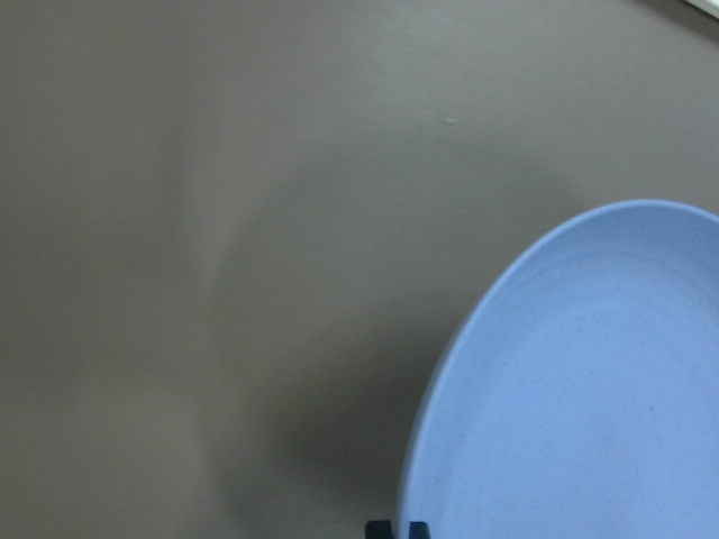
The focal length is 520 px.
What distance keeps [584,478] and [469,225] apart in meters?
0.121

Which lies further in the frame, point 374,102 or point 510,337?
point 374,102

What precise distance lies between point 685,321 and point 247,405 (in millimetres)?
179

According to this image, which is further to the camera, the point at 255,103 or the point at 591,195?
the point at 591,195

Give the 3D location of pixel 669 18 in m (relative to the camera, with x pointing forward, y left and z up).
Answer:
(0.313, -0.186, 0.153)

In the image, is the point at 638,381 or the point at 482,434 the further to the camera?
the point at 638,381

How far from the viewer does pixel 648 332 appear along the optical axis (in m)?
0.203

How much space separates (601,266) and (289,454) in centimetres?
14.3

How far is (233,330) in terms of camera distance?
0.209 meters

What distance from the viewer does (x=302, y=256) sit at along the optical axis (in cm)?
22.1

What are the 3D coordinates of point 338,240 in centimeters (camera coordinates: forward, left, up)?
(22.8, 0.9, 1.4)

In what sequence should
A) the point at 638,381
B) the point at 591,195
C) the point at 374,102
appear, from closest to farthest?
the point at 638,381 < the point at 374,102 < the point at 591,195

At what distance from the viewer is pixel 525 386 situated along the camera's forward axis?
185 millimetres

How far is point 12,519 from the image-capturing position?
180 mm

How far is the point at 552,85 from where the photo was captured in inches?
10.88

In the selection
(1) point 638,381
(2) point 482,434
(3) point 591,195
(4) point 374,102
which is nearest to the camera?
(2) point 482,434

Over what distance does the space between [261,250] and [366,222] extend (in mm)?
49

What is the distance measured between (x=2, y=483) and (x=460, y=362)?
162 millimetres

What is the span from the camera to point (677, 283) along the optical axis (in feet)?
0.668

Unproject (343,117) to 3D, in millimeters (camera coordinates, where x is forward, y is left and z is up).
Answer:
(230, 7, 68)

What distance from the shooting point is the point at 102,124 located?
193 millimetres

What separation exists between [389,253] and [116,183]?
0.115m

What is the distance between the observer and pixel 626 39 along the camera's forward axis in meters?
0.298
